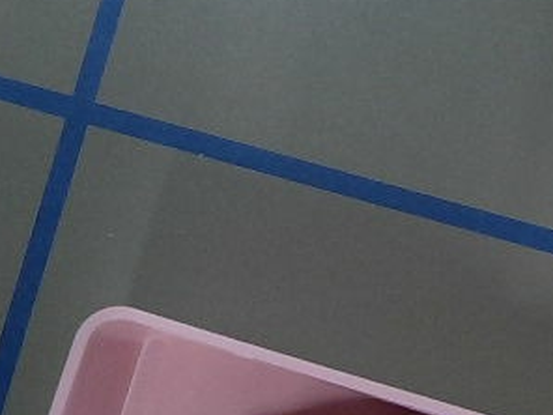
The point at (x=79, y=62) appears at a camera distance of 382 mm.
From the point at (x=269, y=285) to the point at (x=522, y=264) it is 110 mm.
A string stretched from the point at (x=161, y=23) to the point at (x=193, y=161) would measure 63 mm.
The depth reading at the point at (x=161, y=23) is 384 mm.
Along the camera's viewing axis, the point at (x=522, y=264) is 379 mm out.
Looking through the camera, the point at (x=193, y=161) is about 379 mm away.
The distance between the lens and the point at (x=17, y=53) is 381 mm.
